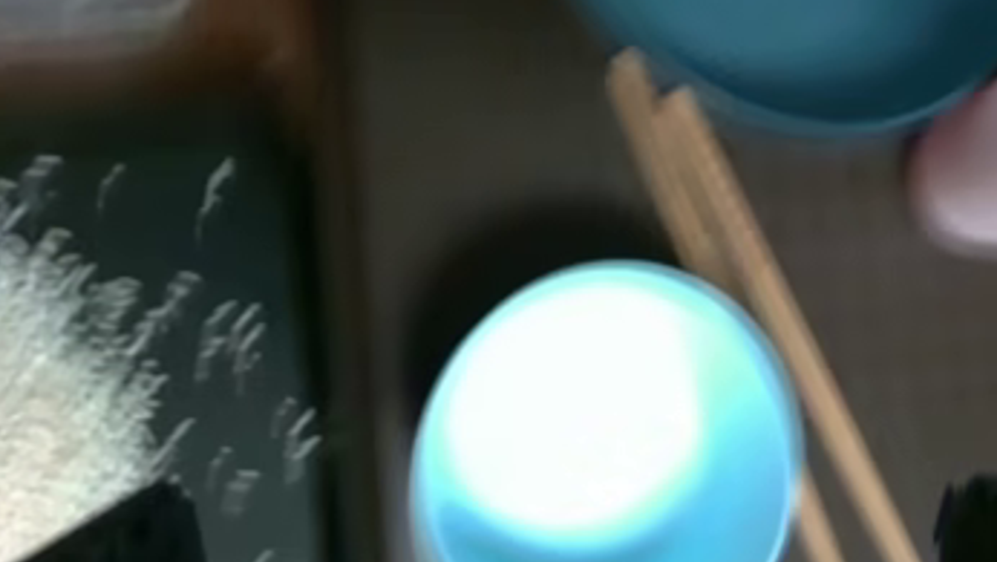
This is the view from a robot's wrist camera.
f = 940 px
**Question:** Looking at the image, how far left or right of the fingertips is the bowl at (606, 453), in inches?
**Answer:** Just about 0.6 in right.

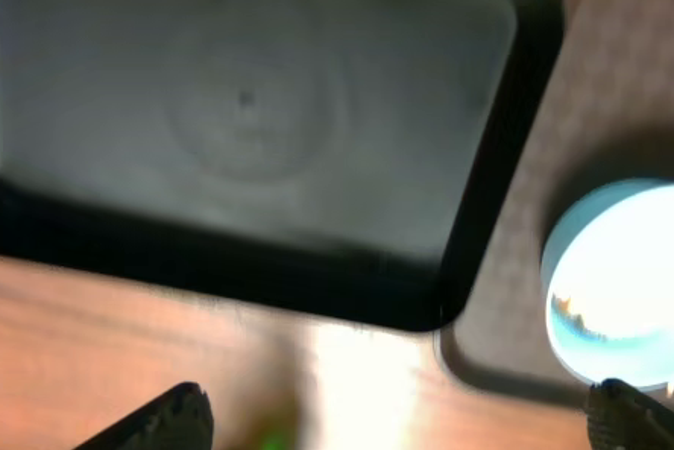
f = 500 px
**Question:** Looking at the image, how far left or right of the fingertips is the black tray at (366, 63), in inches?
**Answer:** Just about 0.6 in left.

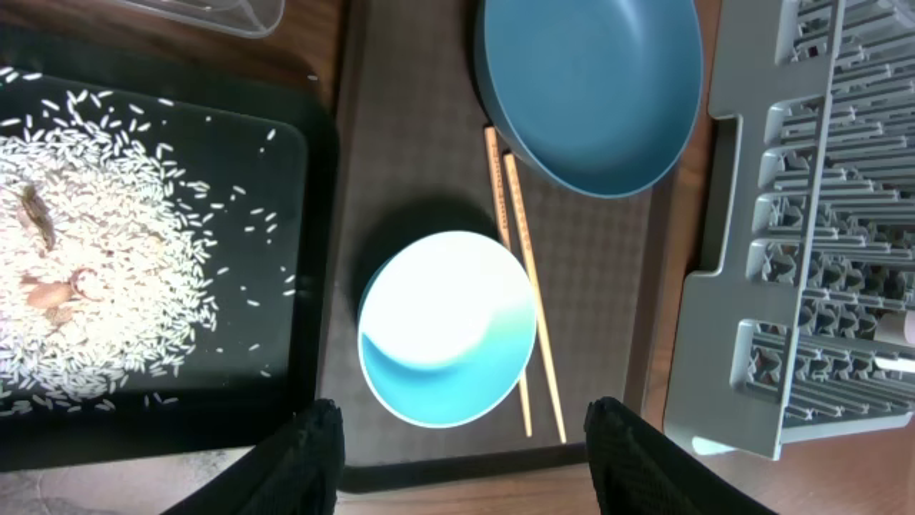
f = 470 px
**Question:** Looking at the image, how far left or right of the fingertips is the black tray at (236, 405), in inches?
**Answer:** Just about 5.1 in left.

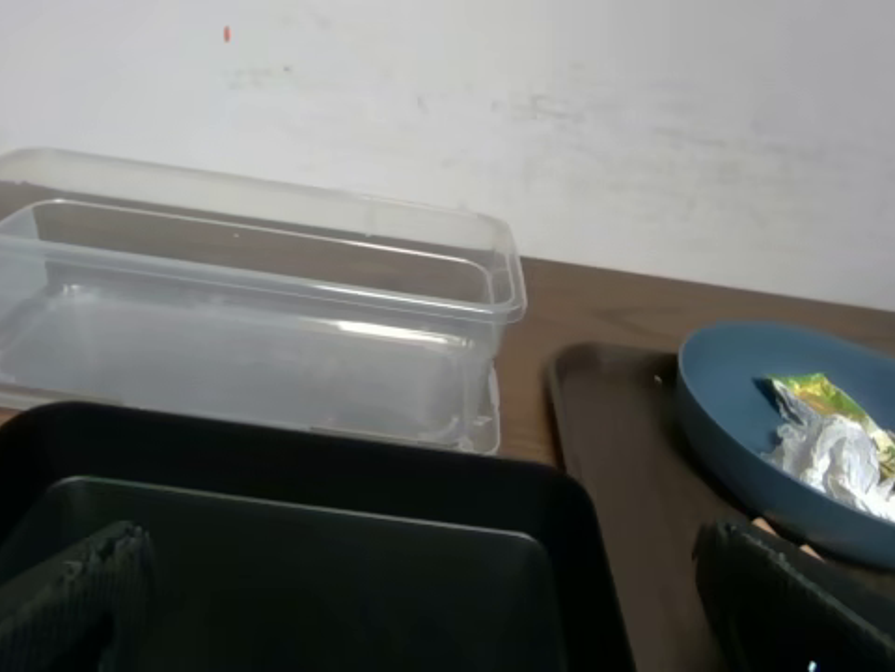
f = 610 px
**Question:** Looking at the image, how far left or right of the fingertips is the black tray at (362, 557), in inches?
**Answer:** Just about 1.1 in left.

